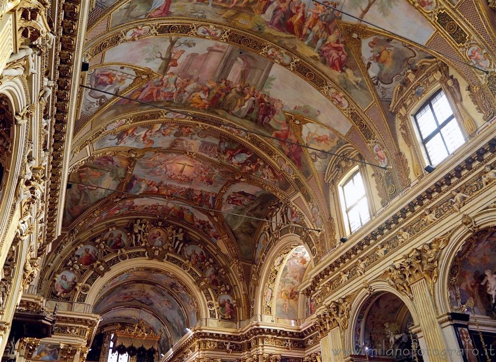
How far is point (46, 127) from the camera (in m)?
7.54
